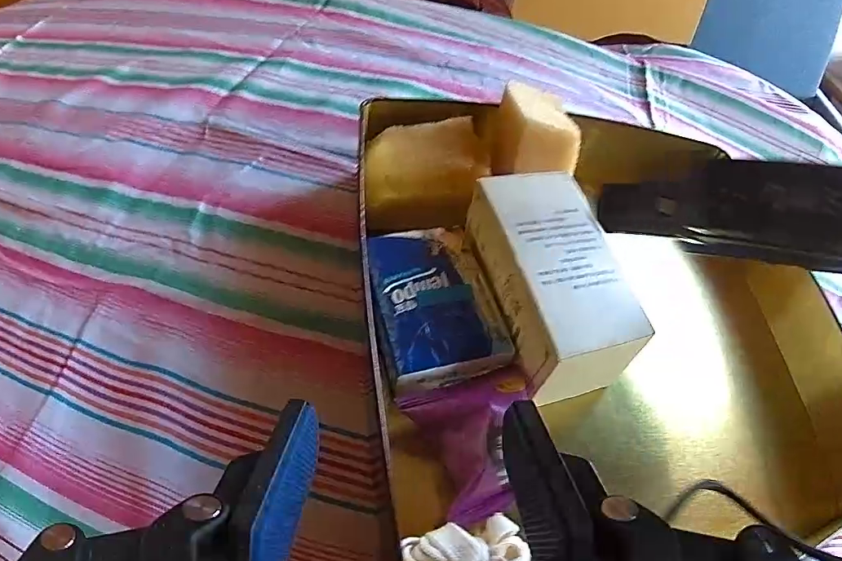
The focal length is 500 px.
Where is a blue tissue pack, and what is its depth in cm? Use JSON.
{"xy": [436, 307], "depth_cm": 21.4}
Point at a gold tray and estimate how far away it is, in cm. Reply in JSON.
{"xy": [744, 387], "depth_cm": 24.6}
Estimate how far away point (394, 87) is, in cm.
37.8
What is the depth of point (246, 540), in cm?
7.0
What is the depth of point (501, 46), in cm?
45.4
